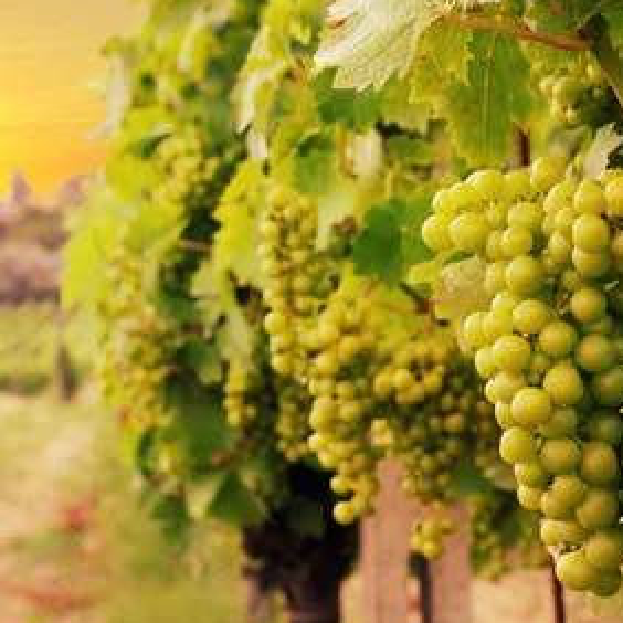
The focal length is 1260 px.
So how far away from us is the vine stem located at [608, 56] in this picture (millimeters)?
626 mm
